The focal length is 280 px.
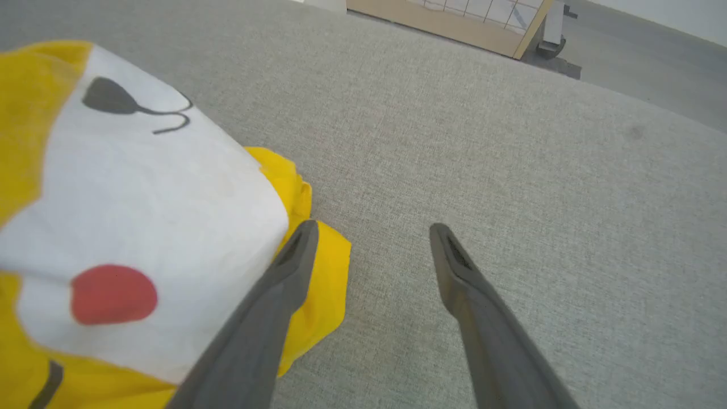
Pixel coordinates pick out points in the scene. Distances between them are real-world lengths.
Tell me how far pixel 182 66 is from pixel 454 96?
213 millimetres

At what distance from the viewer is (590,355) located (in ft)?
0.47

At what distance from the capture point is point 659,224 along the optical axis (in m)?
0.17

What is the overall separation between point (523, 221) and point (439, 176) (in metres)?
0.06

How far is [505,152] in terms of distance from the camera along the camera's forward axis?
0.19 metres

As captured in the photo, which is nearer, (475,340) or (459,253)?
(475,340)

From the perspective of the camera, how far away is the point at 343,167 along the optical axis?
0.595 feet

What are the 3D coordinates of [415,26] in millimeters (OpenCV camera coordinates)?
(136, -457, 711)

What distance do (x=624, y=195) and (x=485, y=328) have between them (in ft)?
0.61

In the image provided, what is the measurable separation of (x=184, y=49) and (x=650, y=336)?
373mm

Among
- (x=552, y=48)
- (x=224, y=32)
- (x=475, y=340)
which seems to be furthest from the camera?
(x=552, y=48)

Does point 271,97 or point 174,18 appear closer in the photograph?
point 271,97

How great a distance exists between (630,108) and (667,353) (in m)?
0.18

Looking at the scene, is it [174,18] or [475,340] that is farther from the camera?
[174,18]

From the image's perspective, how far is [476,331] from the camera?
0.224 ft

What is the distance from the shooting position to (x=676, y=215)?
0.574 ft

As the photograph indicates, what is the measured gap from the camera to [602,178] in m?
0.18

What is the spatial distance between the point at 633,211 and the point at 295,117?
0.23 metres

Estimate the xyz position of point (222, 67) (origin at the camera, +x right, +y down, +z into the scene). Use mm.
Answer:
(-109, -105, 214)

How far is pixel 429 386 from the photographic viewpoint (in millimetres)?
138

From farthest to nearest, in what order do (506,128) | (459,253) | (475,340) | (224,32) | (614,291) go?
1. (224,32)
2. (506,128)
3. (614,291)
4. (459,253)
5. (475,340)

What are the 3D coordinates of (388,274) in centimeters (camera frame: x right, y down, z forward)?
(1.4, 4.0, 15.8)

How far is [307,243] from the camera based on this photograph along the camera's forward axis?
0.09 m
